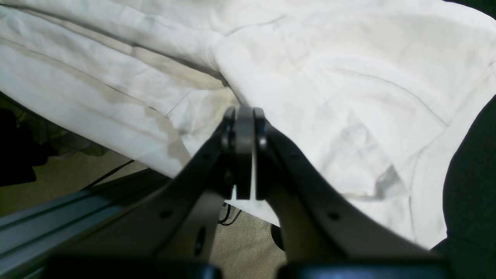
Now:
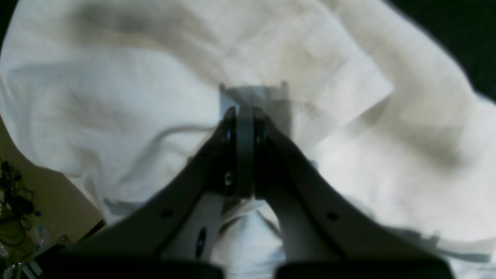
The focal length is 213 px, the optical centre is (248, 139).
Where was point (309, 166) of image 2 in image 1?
on the gripper
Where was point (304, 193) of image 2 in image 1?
on the gripper
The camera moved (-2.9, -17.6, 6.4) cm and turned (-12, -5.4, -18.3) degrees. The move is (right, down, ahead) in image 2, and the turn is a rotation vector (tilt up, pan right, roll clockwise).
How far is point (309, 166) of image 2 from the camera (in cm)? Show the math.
In image 1: it moves with the camera, so can't triangulate
Estimated depth ≈ 8.0 cm
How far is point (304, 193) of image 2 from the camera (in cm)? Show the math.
In image 1: it moves with the camera, so can't triangulate
Estimated depth ≈ 6.6 cm
